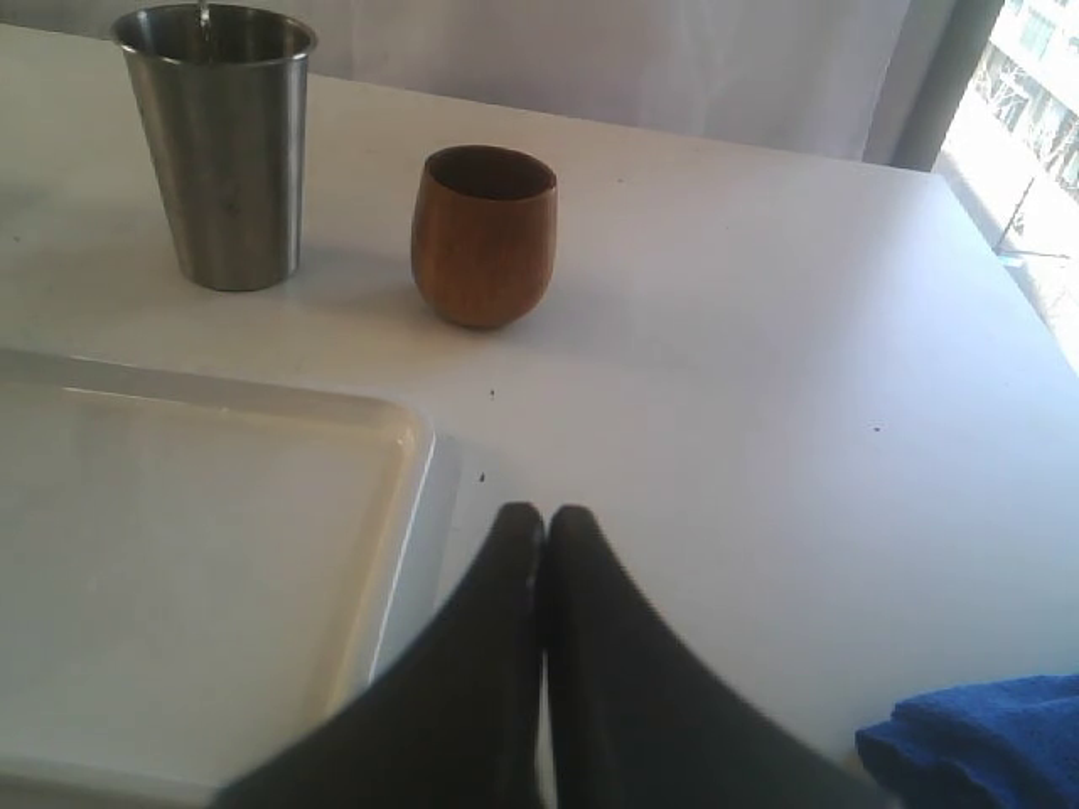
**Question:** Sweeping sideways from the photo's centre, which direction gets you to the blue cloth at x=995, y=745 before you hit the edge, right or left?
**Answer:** right

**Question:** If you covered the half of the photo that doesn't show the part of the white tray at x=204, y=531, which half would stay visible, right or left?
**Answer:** left

